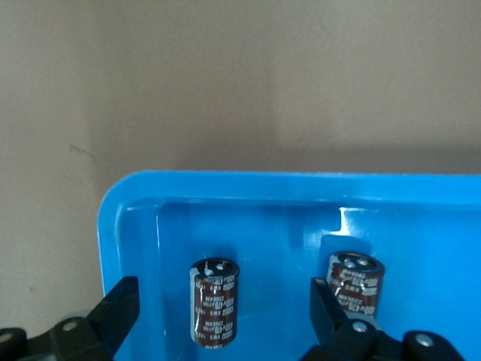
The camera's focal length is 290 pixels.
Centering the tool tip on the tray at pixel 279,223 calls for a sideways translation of 3.3 cm to the right.
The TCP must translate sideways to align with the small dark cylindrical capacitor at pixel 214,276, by 0.6 cm to the left.
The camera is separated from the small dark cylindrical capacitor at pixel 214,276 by 16.7 cm.
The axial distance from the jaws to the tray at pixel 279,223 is 2.1 cm.
